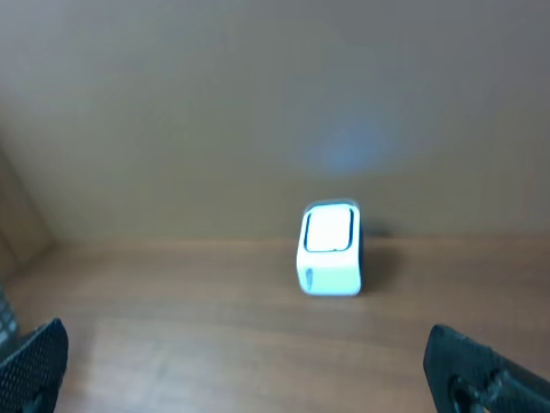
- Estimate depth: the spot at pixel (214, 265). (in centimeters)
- 70.2 centimeters
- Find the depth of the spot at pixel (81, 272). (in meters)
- 0.820 meters
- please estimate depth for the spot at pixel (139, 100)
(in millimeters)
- 676 millimeters
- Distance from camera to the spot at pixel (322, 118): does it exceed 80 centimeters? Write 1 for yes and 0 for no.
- 0
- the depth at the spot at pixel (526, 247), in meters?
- 0.544 meters
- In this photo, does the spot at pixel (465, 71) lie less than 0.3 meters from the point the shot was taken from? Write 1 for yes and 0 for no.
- 0
